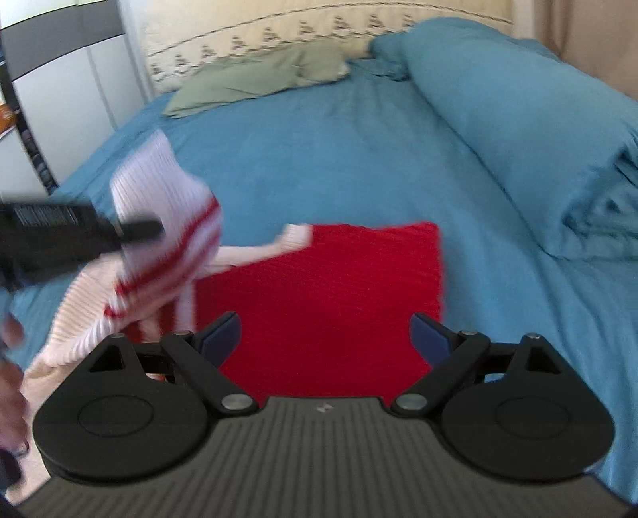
- Find the distance between the spot at pixel (522, 53) and the camera. Tell me briefly.
- 0.333 metres, roughly.
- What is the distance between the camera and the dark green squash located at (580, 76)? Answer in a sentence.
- I don't see the dark green squash anywhere in the frame.
- What's the z-distance of the spot at pixel (560, 188) from the camera? Tell me briefly.
- About 0.237 metres from the camera.
- Roughly how far is the spot at pixel (473, 303) from the knit sweater located at (331, 303) in the actual scene? Answer in a sentence.
- I get 0.148 metres.
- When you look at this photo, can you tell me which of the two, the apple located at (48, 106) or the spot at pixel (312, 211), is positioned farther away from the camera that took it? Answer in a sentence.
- There isn't an apple in this view.
- Relative to the rolled blue duvet located at (518, 132), how far back does the spot at pixel (327, 202) sit? Answer in a sentence.
- I'd say 0.124 metres.
- depth from camera for the blue bed located at (359, 159)
Answer in a sentence.
- The depth is 0.492 metres.
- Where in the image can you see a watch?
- There isn't a watch in this view.
